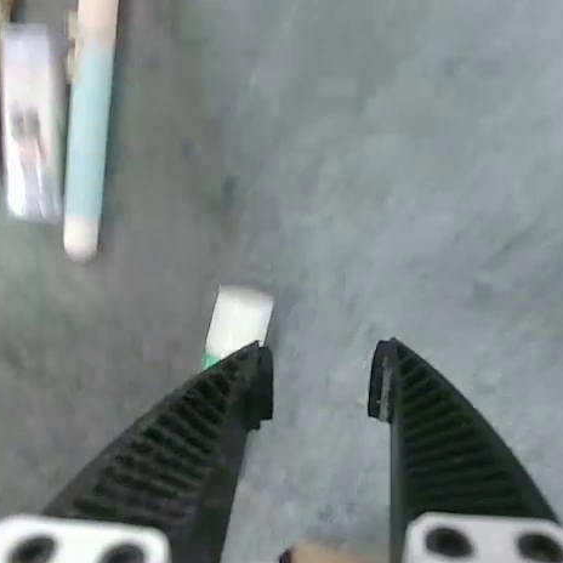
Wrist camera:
Input: Which way should the pale blue tube be pushed to move it toward the middle of the photo, left or right?
a) right
b) left
Output: a
Input: Pushing the pale blue tube leftward: does that bring it nearer the image centre?
a) yes
b) no
Output: b
